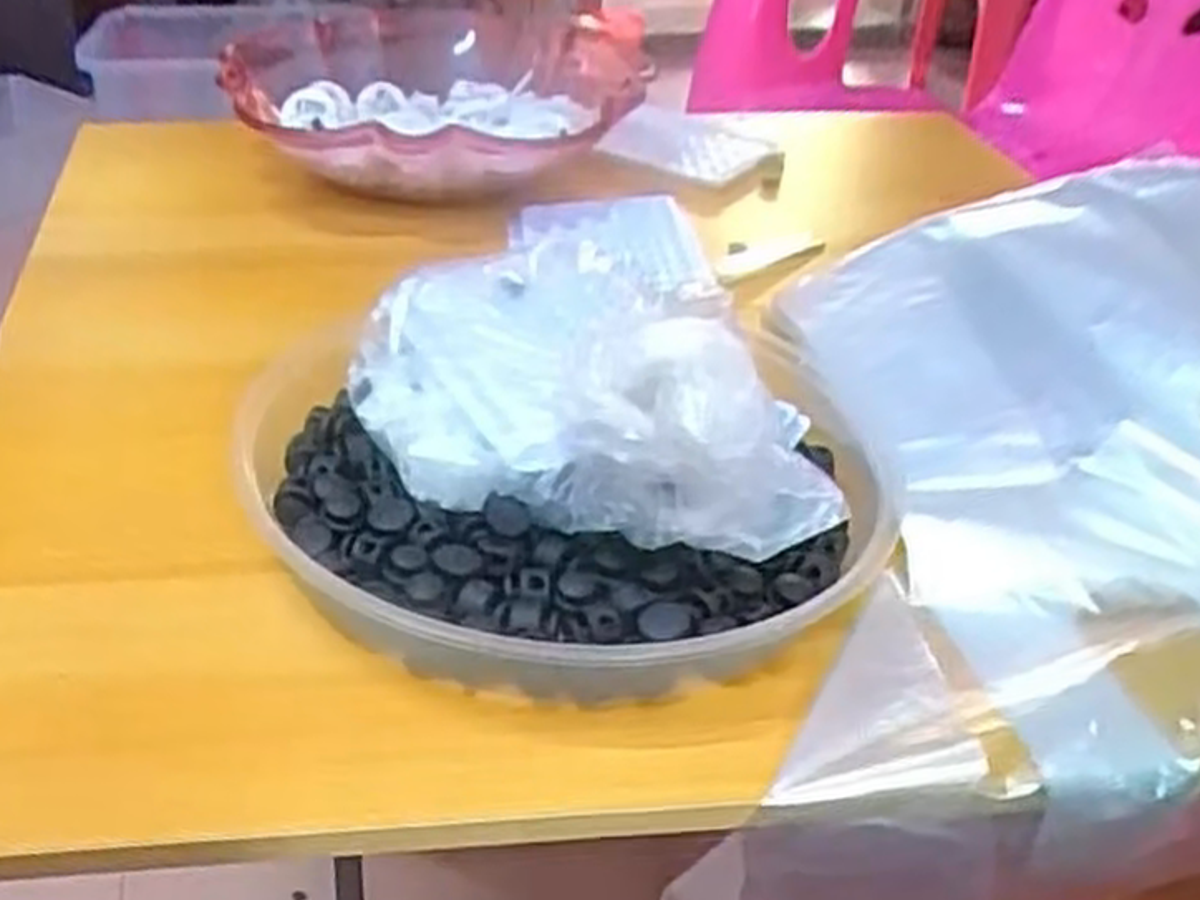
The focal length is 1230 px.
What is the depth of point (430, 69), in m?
0.743
